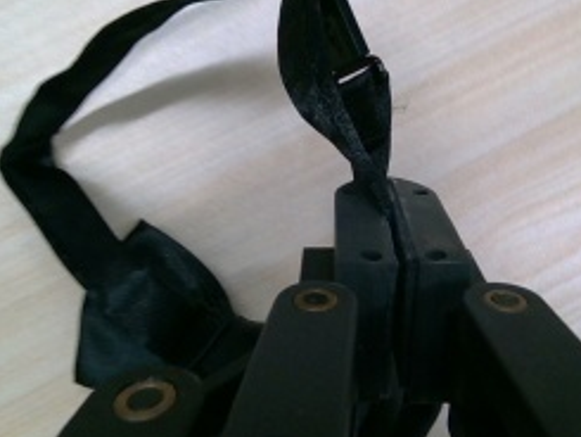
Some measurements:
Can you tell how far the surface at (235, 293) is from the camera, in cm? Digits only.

15.3

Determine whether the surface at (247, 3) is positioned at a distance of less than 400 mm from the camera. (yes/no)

Yes.

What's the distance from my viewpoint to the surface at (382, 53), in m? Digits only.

0.155

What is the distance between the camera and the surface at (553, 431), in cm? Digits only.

5.0

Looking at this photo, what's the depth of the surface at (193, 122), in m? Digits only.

0.156

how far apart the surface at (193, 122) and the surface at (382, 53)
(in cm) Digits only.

6.1

